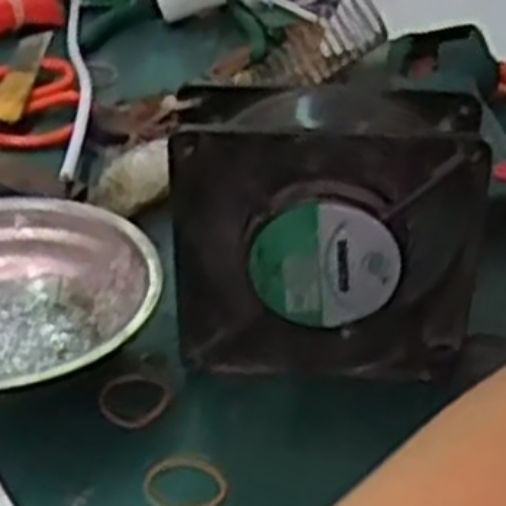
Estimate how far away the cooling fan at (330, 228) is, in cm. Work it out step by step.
Endpoints: (171, 228), (483, 228)
True size ≈ 12.8 cm
Apparent size = 483 - 171 = 312 px
Focal length ≈ 1120 px
Depth = focal length × true size / apparent size = 1120 × 12.8 / 312 = 45.9 cm
